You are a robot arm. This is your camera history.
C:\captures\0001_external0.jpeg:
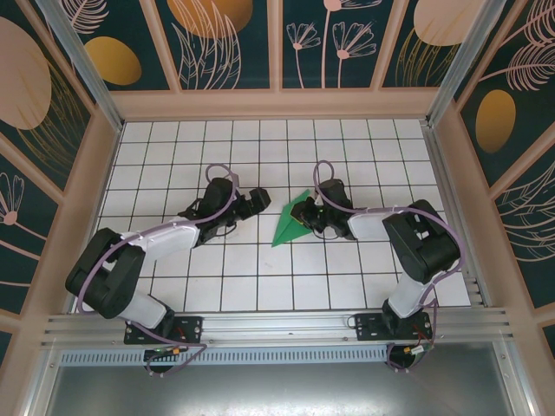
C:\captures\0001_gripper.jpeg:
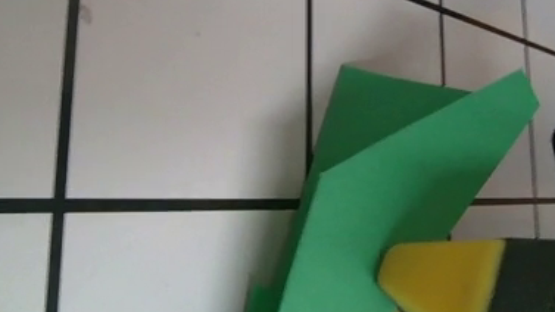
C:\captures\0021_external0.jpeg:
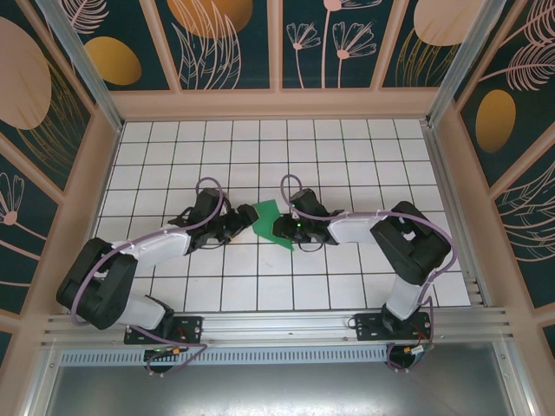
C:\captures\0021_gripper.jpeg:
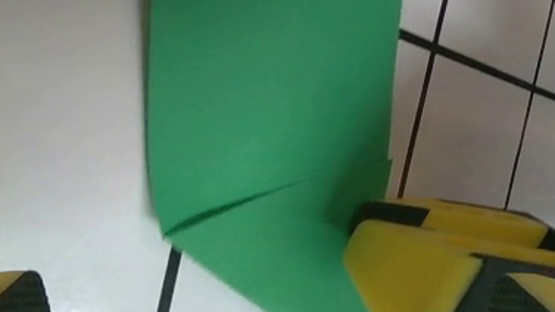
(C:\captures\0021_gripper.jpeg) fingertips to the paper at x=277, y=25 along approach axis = 8.1 cm
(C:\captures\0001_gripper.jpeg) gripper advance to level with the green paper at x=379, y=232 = 9.1 cm
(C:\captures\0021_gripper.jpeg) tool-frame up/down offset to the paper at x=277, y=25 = 1.7 cm up
